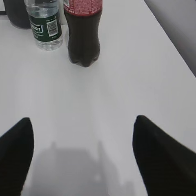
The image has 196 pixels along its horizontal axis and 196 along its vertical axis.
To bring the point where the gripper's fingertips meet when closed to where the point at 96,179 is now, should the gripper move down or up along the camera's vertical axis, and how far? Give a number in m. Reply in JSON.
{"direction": "down", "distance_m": 0.083}

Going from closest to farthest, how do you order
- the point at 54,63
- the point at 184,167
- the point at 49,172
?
the point at 184,167 < the point at 49,172 < the point at 54,63

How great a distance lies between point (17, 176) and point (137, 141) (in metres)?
0.065

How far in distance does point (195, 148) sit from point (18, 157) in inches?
10.27

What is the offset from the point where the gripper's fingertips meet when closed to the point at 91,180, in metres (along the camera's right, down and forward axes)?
(-0.001, 0.083, 0.138)

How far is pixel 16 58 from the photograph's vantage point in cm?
37.6

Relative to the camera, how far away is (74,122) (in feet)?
0.999

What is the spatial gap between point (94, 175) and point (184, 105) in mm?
177

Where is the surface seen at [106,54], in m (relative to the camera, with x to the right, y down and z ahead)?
(0.017, -0.085, 0.389)

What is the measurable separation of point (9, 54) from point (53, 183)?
0.260 meters

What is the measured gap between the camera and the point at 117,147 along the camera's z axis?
28.4cm

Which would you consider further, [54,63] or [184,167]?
[54,63]

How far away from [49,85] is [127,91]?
13.4 cm

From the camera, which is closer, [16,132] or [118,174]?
[16,132]

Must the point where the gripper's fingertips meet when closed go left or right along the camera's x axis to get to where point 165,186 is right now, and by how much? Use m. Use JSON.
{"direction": "right", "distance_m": 0.035}

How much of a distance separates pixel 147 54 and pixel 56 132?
230 mm

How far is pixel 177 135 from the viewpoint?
29.8 centimetres

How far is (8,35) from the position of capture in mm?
415

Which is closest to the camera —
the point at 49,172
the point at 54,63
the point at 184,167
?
the point at 184,167

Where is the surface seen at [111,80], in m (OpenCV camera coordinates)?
(0.023, -0.031, 0.352)

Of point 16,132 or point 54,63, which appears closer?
point 16,132

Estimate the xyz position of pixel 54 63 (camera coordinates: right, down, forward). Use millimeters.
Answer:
(-83, -65, 372)

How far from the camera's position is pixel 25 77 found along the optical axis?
13.83 inches

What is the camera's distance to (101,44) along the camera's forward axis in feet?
1.329

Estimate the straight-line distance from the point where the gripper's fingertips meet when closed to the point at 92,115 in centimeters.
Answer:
19.1

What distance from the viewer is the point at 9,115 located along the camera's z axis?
0.307 m

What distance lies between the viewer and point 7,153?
0.274ft
